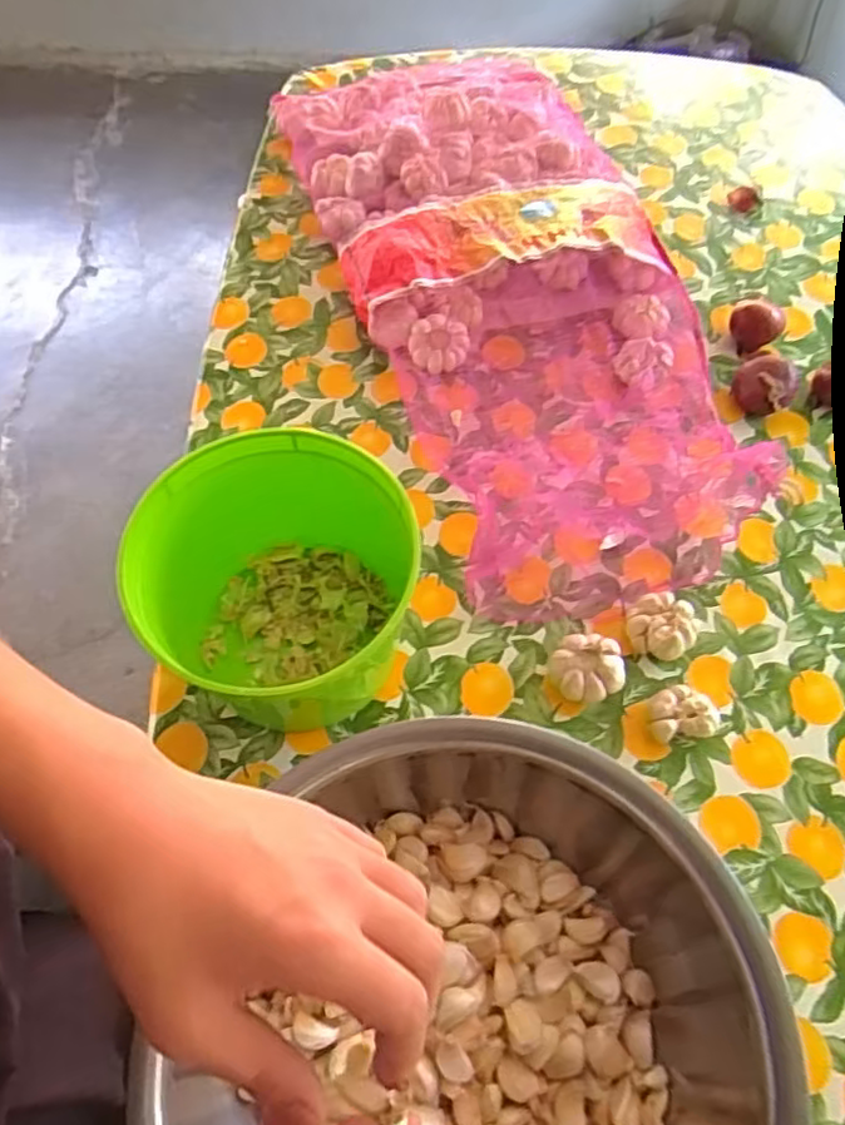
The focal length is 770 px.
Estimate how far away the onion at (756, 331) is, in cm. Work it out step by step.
Endpoints: (748, 300), (748, 356)
Real span ≈ 6.2 cm
Apparent span = 356 - 300 = 56 px
Distance = focal length * real span / apparent span = 770 * 6.2 / 56 = 85.2 cm
